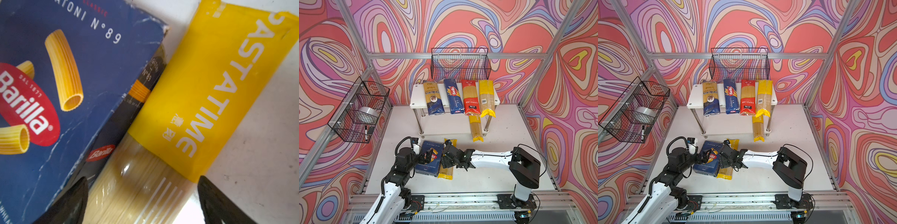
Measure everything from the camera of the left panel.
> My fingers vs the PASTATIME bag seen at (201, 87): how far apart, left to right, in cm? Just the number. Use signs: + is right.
5.1
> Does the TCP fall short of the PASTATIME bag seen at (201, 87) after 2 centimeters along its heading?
Yes.
